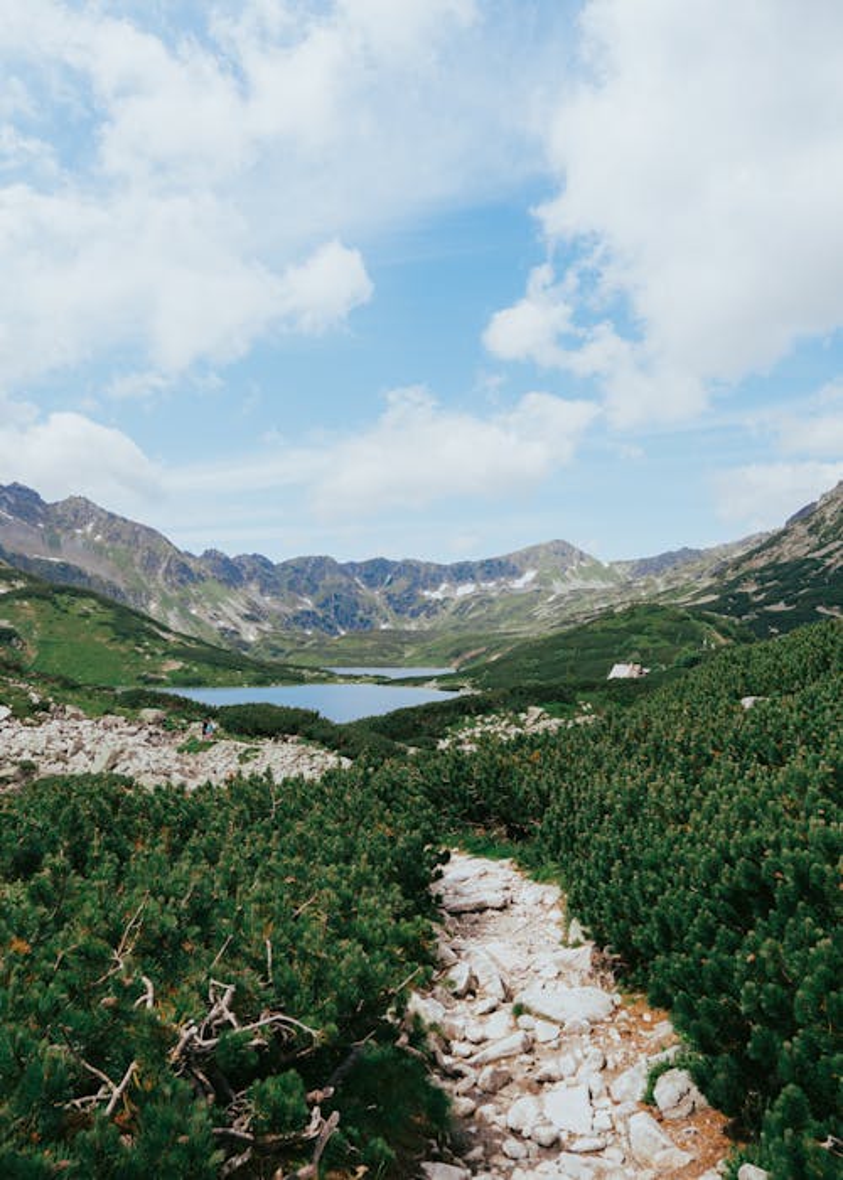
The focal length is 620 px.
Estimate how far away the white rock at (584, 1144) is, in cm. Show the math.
Edge pixels: (568, 1145), (606, 1145)
Actual size ≈ 40.2 cm
Apparent size = 606 − 568 = 38 px
Distance from the camera = focal length × actual size / apparent size = 620 × 40.2 / 38 = 655.9 cm
